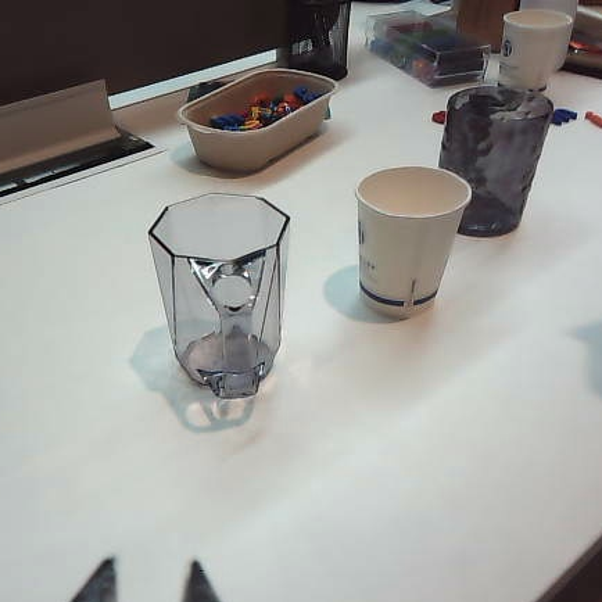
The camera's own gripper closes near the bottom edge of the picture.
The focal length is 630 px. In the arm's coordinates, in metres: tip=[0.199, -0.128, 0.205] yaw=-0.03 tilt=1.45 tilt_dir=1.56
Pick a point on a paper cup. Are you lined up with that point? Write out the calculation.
Paper cup: pixel (409, 243)
Spot straight below the gripper: below the picture
Error right in the picture: about 0.117 m
Error up in the picture: about 0.301 m
Picture right, in the arm's axes = (cos(yaw), sin(yaw)) = (cos(-0.03), sin(-0.03)) = (1.000, -0.030)
Picture up, in the arm's axes = (-sin(yaw), cos(yaw)) = (0.030, 1.000)
Move = error right * picture right + error up * picture up = 0.117 * (1.000, -0.030) + 0.301 * (0.030, 1.000) = (0.126, 0.297) m
New position = tip + move = (0.199, -0.128) + (0.126, 0.297) = (0.325, 0.169) m
Length of the move = sqrt(0.126^2 + 0.297^2) = 0.323 m
Lined up (within 0.02 m)? 0.323 >= 0.02, so no
